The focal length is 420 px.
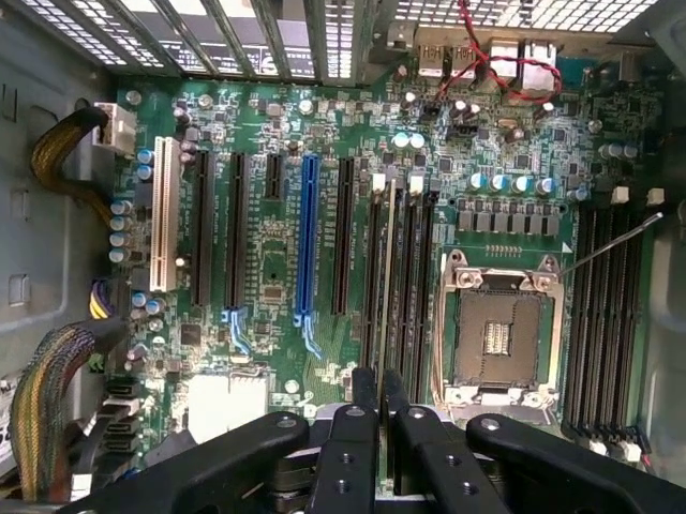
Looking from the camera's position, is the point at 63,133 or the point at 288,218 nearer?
the point at 63,133

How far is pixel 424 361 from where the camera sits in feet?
0.814

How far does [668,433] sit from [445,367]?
0.424 feet

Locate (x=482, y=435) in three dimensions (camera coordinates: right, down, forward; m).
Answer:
(0.033, 0.041, 0.099)

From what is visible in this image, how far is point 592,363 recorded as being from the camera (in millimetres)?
249

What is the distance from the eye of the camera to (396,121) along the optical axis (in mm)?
243

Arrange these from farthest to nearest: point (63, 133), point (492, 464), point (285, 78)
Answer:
point (285, 78) → point (63, 133) → point (492, 464)

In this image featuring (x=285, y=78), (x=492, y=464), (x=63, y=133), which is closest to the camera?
(x=492, y=464)

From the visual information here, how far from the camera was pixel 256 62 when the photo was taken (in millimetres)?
241

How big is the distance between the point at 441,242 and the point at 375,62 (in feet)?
0.360

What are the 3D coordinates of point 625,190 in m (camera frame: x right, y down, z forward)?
(0.154, -0.039, 0.227)

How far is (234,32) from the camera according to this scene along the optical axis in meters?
0.197

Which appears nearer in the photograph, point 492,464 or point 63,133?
point 492,464

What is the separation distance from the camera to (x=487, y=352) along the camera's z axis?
0.250 meters

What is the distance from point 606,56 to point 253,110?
0.195 m

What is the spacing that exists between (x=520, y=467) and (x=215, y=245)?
196 millimetres

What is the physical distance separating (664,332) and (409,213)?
0.539 ft

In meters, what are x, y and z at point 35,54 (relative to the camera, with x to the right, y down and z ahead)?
(-0.137, -0.093, 0.187)

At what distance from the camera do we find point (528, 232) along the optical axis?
242 mm

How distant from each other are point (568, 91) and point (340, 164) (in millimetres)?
141

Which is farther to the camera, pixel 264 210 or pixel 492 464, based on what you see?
pixel 264 210

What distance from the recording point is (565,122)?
0.244m

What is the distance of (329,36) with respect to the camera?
7.24 inches
